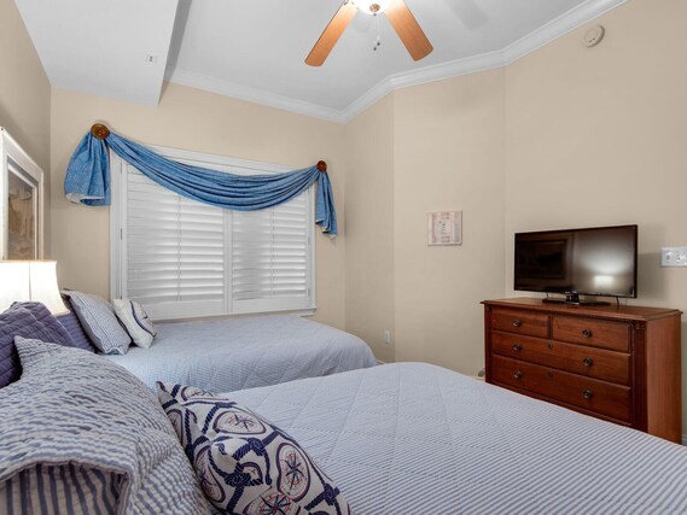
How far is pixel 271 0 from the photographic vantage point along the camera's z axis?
94.7 inches

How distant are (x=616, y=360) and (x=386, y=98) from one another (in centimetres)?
288

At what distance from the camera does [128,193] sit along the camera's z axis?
314 centimetres

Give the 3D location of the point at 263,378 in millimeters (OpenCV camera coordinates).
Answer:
(-462, 699, 2115)

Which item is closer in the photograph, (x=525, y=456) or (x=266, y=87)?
(x=525, y=456)

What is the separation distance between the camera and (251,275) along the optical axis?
12.1 feet

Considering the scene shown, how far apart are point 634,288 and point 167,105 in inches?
150

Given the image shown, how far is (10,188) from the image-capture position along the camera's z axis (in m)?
1.96

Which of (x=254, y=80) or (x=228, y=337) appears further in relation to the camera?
(x=254, y=80)

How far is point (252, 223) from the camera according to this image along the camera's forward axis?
3699mm

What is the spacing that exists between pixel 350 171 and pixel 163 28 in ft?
7.54

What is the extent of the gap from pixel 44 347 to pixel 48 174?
2555 millimetres

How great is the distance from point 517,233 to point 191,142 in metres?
2.96

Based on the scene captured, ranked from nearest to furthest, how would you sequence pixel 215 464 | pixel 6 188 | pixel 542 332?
pixel 215 464, pixel 6 188, pixel 542 332

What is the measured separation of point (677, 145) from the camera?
6.95 feet

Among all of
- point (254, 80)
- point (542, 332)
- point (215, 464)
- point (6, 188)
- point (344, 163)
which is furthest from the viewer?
point (344, 163)

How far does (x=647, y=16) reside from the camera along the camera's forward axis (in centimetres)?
224

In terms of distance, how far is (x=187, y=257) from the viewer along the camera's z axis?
3.38 m

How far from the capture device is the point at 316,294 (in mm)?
4053

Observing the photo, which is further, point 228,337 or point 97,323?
point 228,337

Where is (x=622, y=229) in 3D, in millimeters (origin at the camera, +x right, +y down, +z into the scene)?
(1651, -164, 2147)

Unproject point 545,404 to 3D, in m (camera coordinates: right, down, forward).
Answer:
(0.75, 0.55, 1.35)

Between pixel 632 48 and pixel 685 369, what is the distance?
199 centimetres
